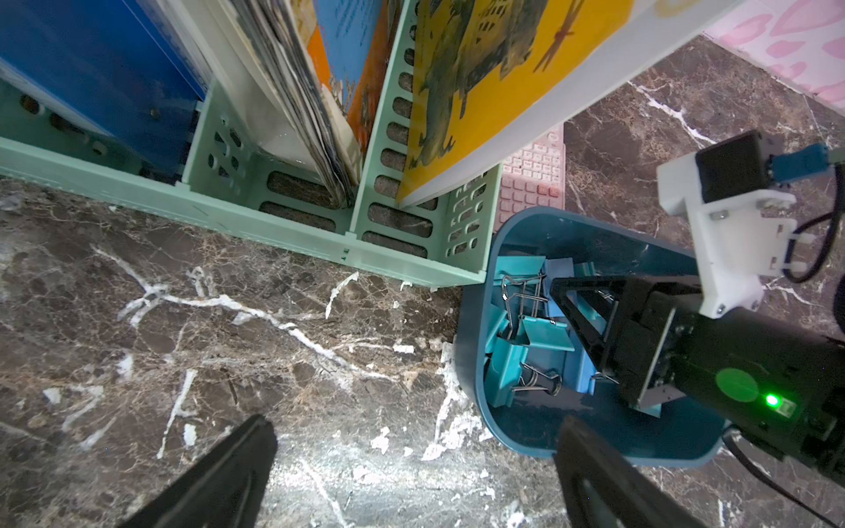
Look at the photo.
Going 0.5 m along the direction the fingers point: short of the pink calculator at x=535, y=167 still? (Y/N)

N

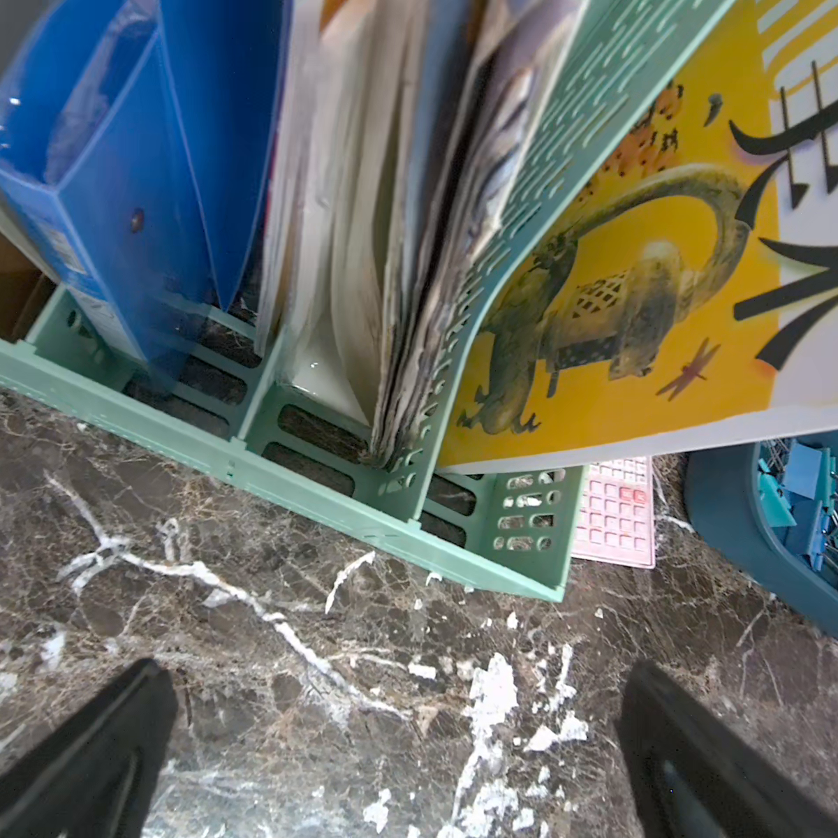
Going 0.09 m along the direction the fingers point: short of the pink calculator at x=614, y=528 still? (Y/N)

Y

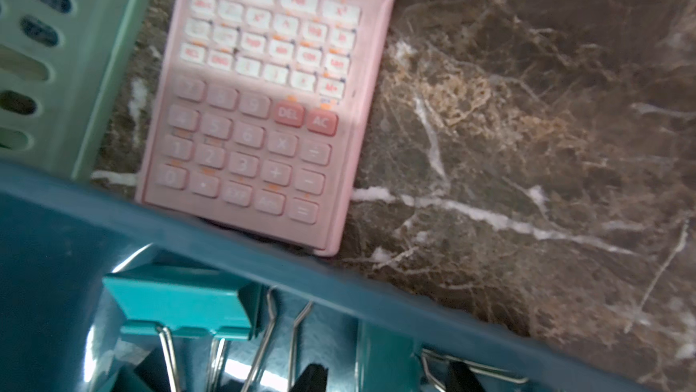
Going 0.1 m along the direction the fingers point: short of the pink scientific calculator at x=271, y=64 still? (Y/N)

N

